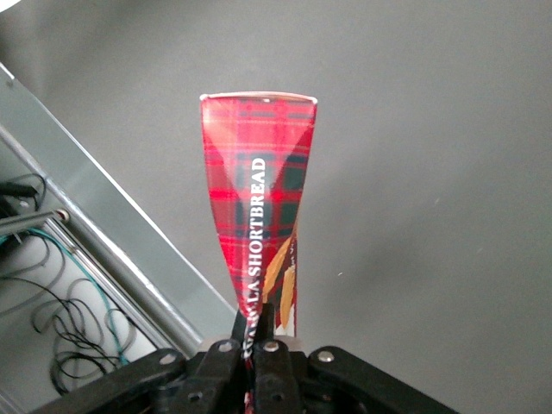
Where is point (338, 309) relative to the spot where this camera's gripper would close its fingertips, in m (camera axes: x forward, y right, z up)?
(0.423, 0.118, -0.119)

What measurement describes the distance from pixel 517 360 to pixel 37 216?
4.827 ft

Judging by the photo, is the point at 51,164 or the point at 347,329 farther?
the point at 51,164

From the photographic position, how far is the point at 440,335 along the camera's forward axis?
0.586m

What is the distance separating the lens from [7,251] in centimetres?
126.6

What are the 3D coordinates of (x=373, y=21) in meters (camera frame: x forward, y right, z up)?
(0.505, 0.145, 0.289)

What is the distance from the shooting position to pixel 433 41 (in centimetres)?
50.6

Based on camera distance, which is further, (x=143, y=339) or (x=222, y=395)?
(x=143, y=339)

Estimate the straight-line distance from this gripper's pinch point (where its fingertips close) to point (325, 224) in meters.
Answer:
0.411

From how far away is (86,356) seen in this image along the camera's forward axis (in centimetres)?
132.8

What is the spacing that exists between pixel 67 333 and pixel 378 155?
1.386 metres

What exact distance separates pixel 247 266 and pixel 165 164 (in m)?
0.483

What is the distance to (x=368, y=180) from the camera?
0.547 m

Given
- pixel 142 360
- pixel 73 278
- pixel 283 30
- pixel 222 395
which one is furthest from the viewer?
pixel 73 278

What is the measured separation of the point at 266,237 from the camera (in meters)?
0.119

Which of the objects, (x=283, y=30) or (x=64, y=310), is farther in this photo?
(x=64, y=310)

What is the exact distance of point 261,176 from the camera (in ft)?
0.378

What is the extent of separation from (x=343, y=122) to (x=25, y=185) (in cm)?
134.7

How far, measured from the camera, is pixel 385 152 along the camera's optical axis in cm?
53.8

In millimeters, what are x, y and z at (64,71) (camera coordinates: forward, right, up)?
(540, -348, 228)

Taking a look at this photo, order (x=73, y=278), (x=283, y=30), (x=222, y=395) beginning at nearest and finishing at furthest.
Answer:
(x=222, y=395), (x=283, y=30), (x=73, y=278)

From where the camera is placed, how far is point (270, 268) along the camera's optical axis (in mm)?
122

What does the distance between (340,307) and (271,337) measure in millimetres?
485

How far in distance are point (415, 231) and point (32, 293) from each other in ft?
4.678

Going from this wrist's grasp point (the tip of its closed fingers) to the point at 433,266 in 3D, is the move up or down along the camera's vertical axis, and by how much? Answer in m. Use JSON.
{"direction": "down", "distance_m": 0.040}

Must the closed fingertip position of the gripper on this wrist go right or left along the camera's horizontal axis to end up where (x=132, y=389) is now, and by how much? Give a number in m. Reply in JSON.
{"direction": "left", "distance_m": 0.030}

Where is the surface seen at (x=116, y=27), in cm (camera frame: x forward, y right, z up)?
(52.5, -25.5, 29.2)
